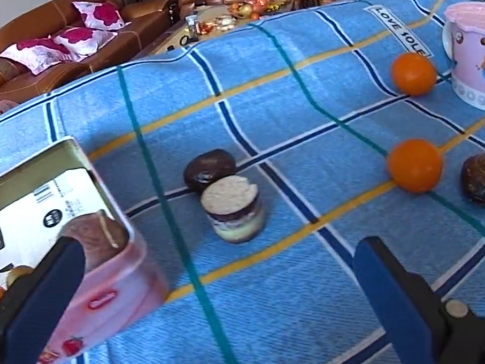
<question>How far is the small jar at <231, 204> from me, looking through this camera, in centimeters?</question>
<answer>About 17.9 cm.</answer>
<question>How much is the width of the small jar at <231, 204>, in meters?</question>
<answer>About 0.030 m.</answer>
